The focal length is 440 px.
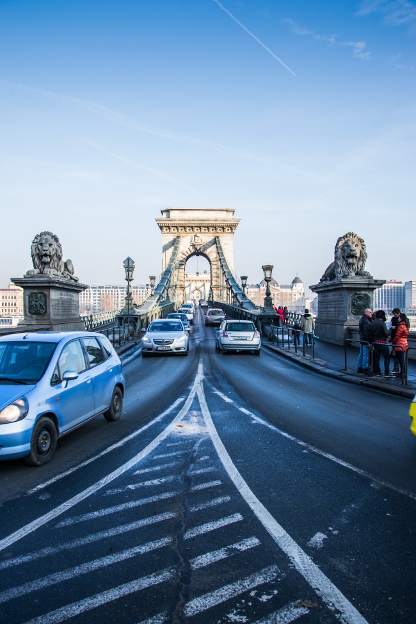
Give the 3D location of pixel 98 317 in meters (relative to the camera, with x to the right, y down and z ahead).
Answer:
(-8.52, 0.40, 34.00)

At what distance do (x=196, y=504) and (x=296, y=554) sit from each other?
44.0 inches

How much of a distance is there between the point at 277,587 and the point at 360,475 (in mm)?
2333

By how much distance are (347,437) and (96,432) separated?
3714 millimetres

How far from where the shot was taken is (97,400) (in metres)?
6.64

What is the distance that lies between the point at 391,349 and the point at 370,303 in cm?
662

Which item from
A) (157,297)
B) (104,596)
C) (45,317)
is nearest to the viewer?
(104,596)

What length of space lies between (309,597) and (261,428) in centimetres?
403

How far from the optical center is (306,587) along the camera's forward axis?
2.75m

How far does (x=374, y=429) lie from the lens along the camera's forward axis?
21.8 feet

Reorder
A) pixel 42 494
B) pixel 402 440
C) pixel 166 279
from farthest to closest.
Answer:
pixel 166 279
pixel 402 440
pixel 42 494

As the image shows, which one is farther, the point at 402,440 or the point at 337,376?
the point at 337,376

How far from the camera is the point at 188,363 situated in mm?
15281

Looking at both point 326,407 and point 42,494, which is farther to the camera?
point 326,407

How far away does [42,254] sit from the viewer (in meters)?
18.8

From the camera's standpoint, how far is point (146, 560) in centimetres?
305

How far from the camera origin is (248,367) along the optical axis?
14.2m

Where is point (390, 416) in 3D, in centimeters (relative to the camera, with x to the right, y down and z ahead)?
(314, 181, 754)

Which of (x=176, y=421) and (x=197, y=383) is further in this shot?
(x=197, y=383)

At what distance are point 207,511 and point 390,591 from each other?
1.57m

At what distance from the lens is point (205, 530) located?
11.4ft

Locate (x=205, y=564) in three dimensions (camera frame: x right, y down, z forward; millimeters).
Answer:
(-15, 1726, 3000)

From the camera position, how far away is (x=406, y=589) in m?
2.74
